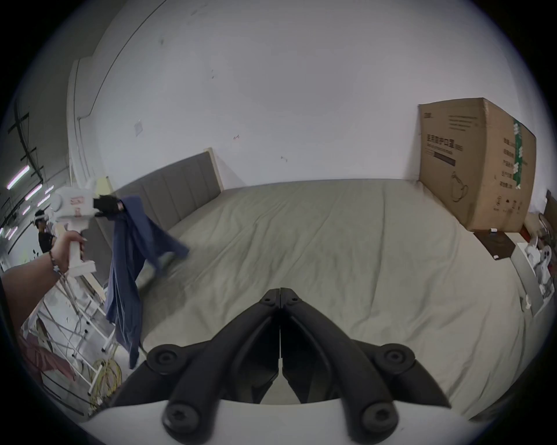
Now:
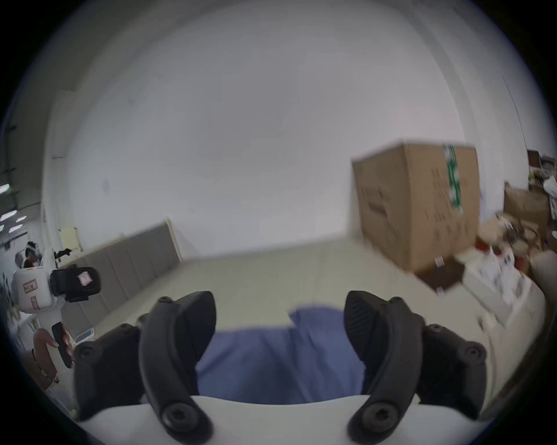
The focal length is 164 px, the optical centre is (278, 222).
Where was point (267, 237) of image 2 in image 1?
[321, 169]
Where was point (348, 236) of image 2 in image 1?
[407, 180]
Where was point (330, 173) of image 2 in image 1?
[395, 111]
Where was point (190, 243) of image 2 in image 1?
[233, 172]
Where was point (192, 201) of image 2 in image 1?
[238, 127]
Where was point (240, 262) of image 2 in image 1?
[291, 192]
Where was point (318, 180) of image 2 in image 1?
[382, 116]
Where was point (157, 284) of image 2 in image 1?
[196, 215]
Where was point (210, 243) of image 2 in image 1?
[257, 172]
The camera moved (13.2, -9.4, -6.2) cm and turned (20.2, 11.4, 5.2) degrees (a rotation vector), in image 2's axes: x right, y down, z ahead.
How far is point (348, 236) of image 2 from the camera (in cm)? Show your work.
Same point in image 1: (407, 180)
Lens distortion: too large to triangulate
Estimated depth ≈ 106.4 cm
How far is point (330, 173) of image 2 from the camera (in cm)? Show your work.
Same point in image 1: (395, 111)
Lens distortion: too large to triangulate
Estimated depth ≈ 105.2 cm
